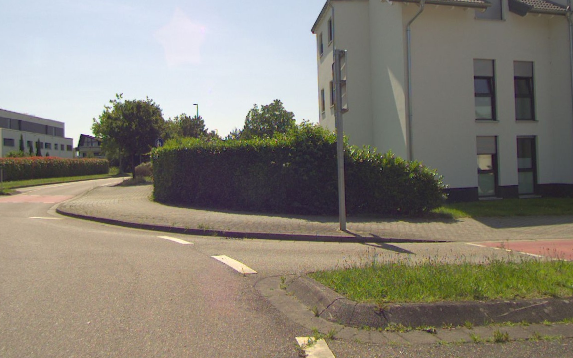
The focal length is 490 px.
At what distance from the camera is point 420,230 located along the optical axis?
11.6 meters

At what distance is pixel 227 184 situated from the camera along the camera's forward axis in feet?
49.3

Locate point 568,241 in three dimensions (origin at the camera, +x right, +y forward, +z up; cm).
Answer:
(542, 1046, -114)

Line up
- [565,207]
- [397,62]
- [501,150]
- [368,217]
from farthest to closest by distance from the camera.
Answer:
[501,150], [397,62], [565,207], [368,217]

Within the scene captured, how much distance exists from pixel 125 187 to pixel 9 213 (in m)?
12.0

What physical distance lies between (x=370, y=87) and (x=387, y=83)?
2297mm

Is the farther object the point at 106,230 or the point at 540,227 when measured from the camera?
the point at 540,227

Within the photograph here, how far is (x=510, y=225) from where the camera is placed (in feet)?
41.8

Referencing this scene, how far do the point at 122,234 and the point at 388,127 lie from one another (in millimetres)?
12071

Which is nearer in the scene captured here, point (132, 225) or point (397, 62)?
point (132, 225)

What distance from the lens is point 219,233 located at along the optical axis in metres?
10.8

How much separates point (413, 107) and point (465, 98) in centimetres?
229

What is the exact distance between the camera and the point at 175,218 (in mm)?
12454

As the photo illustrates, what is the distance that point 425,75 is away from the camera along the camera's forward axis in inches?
719

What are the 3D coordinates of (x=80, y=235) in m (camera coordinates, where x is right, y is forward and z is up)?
(-4.48, 10.17, -1.19)

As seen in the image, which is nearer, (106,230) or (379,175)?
(106,230)

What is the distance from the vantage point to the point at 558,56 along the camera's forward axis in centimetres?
2016

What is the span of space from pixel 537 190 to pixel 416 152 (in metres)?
5.91

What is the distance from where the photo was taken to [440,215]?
1380 cm

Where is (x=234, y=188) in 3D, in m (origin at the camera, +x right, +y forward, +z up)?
(-1.62, 14.88, -0.28)

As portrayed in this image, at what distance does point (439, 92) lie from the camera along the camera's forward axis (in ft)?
60.9

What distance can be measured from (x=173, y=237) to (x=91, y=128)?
2118 inches

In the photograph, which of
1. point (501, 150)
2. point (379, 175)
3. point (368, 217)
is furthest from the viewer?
point (501, 150)
